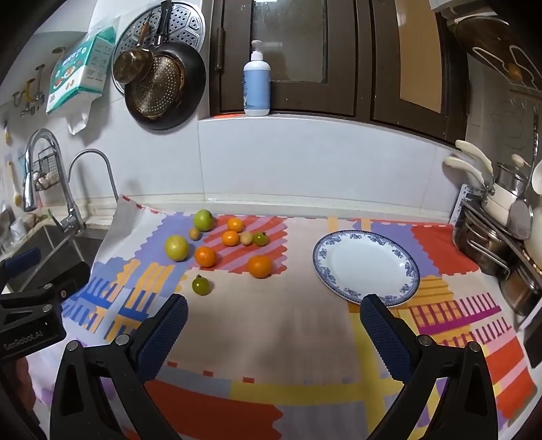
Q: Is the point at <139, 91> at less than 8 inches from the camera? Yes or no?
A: no
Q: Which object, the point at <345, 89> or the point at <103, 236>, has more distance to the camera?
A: the point at <103, 236>
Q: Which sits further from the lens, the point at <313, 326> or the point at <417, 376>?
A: the point at <313, 326>
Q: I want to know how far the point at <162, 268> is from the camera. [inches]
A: about 13.8 inches
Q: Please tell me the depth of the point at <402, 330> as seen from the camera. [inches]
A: about 2.7 inches
